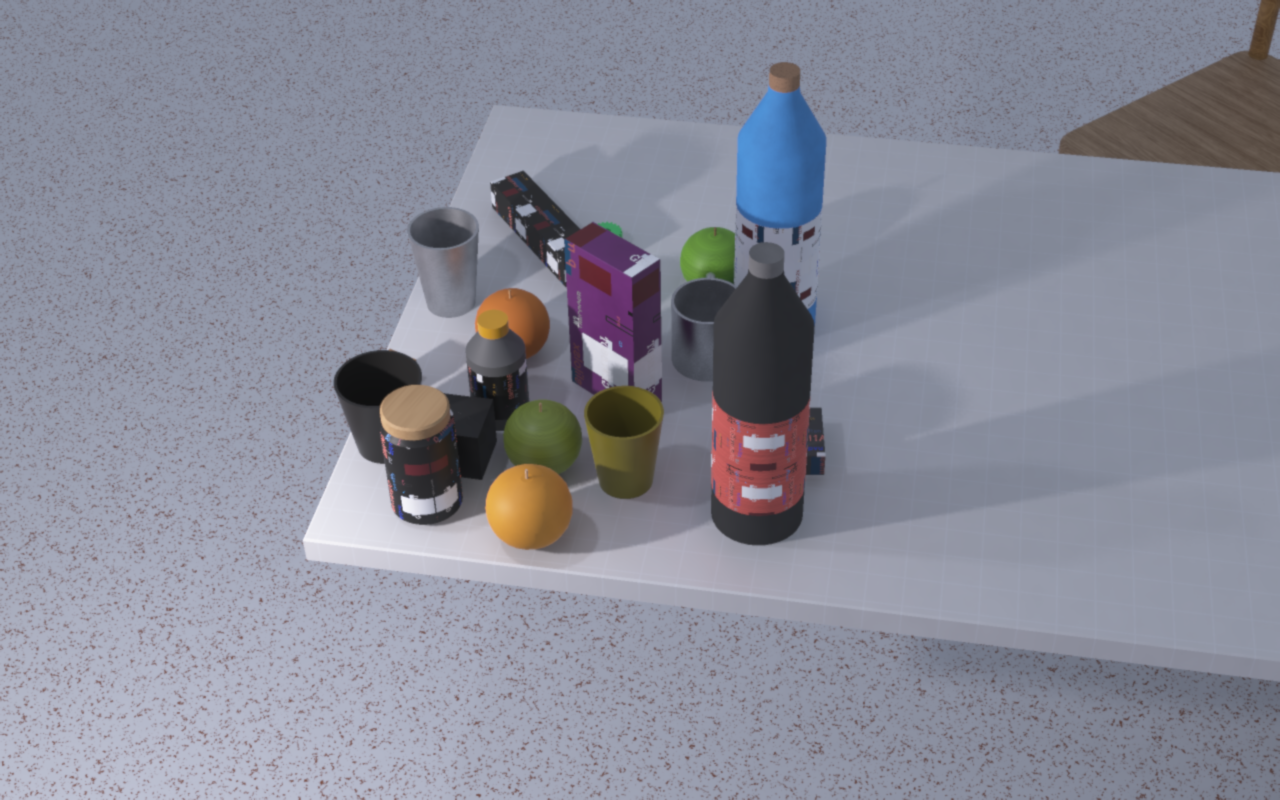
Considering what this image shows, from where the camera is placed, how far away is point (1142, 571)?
167.3cm

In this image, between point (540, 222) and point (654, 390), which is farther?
point (540, 222)

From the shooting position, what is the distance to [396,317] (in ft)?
9.708

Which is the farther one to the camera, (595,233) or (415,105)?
(415,105)

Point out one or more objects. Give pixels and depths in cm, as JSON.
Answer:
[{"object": "cup", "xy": [446, 259], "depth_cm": 189.9}]

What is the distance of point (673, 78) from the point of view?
3485mm

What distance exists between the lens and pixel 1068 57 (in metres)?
3.518

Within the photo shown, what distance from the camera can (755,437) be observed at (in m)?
1.613

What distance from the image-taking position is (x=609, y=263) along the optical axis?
68.10 inches

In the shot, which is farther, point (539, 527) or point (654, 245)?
point (654, 245)

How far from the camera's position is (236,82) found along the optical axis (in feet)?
11.483

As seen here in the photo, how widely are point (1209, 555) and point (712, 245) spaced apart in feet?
1.980

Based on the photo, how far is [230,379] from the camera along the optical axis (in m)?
2.851

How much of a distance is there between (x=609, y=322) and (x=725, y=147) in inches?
19.58

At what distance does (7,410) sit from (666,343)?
1338mm

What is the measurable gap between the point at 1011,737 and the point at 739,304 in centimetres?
99.4

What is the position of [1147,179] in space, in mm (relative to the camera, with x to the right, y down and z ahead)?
(596, -259, 2134)

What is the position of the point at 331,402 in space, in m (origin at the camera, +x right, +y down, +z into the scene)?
(-0.477, 0.004, 2.807)
